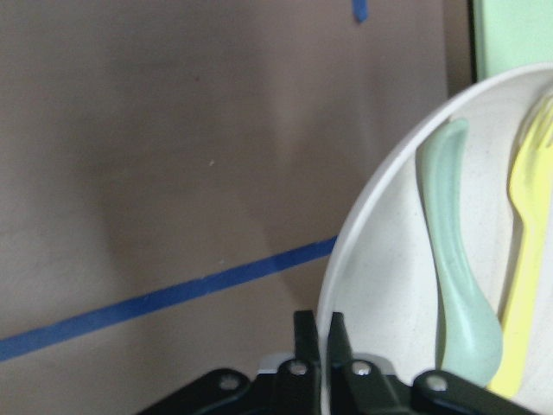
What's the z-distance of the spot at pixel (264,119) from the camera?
22.0 centimetres
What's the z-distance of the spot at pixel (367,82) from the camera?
24.4 centimetres
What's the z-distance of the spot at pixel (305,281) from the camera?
24.1 centimetres
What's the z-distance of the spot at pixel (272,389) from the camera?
10.9 centimetres
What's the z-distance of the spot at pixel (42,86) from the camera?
17.8 centimetres
